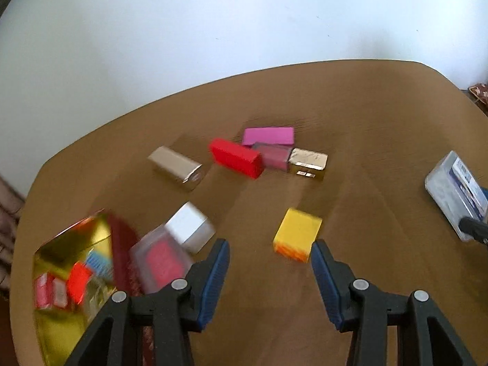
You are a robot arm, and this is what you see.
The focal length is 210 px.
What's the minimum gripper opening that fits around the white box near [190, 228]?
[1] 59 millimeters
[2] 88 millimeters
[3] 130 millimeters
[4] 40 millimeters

[4] 40 millimeters

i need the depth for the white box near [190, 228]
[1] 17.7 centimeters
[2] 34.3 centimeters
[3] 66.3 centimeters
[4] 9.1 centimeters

[1] 17.7 centimeters

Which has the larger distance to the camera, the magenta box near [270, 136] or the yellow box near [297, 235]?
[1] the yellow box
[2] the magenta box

[2] the magenta box

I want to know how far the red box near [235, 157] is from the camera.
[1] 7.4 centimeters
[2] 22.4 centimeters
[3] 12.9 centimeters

[2] 22.4 centimeters

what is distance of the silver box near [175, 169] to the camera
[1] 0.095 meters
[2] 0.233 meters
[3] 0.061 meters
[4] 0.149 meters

[2] 0.233 meters

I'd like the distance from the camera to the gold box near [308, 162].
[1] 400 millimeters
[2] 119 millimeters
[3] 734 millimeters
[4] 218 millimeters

[4] 218 millimeters

